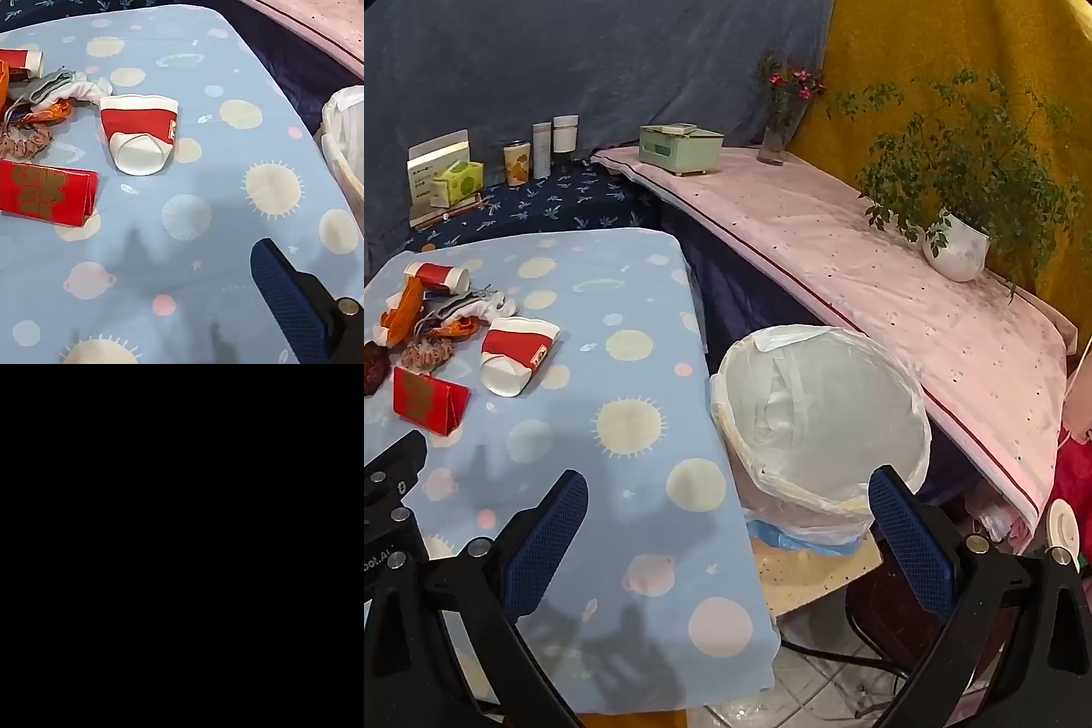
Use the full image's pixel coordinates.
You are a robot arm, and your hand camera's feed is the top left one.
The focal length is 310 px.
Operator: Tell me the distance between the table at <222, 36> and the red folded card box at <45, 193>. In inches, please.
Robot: About 15.3 in
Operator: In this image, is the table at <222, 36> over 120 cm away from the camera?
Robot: No
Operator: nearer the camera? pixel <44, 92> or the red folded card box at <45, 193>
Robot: The red folded card box at <45, 193>
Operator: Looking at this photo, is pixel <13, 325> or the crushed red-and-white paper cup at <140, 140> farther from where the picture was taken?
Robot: The crushed red-and-white paper cup at <140, 140>
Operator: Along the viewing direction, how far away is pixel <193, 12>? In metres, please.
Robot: About 0.533 m
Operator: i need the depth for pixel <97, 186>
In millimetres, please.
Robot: About 298 mm
